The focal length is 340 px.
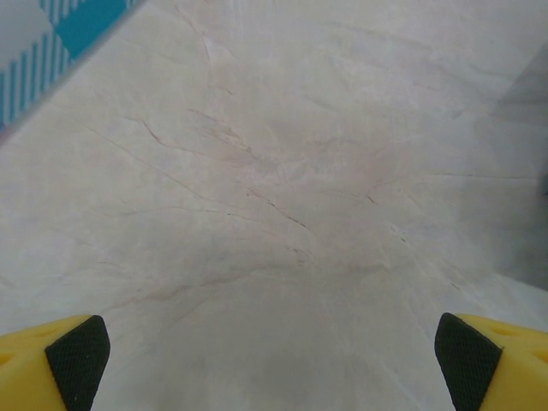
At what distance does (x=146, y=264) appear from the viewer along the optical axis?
0.562 ft

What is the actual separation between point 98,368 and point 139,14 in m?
0.27

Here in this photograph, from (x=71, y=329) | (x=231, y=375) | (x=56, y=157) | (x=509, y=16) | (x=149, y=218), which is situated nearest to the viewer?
(x=71, y=329)

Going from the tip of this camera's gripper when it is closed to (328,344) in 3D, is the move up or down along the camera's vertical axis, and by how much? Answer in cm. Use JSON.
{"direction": "down", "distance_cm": 2.7}

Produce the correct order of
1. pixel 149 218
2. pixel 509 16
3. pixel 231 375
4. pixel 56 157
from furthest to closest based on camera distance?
pixel 509 16, pixel 56 157, pixel 149 218, pixel 231 375

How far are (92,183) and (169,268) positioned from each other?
7.3 centimetres

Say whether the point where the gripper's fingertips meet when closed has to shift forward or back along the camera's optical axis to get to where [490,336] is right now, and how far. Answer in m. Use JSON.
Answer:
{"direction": "back", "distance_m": 0.020}

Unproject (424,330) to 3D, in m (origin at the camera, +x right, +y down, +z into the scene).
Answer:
(0.072, 0.057, 0.154)

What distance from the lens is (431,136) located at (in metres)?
0.20

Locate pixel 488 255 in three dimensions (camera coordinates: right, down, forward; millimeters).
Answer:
(112, 25, 170)

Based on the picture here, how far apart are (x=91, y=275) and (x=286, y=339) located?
0.337 ft

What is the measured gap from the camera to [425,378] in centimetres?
14.5

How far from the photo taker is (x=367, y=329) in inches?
6.09

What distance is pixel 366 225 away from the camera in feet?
0.59

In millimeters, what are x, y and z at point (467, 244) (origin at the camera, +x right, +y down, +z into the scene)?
(103, 20, 173)

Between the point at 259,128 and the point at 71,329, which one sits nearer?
the point at 71,329

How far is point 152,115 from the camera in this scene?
21.8cm

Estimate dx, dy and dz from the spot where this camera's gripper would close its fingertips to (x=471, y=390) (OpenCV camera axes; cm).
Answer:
(4.7, 0.8, -1.5)

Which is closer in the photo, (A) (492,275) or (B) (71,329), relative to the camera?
(B) (71,329)

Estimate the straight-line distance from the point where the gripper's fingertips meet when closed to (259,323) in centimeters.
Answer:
6.7

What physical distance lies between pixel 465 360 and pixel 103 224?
173 millimetres

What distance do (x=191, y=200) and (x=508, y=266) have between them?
16.8cm

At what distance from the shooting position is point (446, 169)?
0.636 feet

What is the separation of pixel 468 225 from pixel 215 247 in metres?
0.14

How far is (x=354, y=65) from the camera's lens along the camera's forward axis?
23.6 cm

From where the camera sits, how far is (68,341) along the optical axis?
76 millimetres

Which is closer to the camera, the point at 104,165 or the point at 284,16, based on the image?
the point at 104,165
